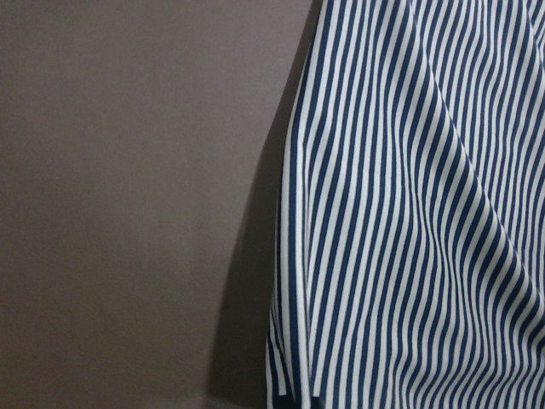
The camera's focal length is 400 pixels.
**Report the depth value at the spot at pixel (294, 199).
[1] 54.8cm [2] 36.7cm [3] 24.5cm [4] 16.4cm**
4

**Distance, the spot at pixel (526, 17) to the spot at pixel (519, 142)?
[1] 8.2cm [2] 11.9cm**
1

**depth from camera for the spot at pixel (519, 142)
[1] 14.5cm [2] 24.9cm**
2

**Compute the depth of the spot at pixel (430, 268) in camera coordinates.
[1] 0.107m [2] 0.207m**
2

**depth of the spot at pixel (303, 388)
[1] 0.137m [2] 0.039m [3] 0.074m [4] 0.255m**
1

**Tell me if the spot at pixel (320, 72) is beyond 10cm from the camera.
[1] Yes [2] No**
1

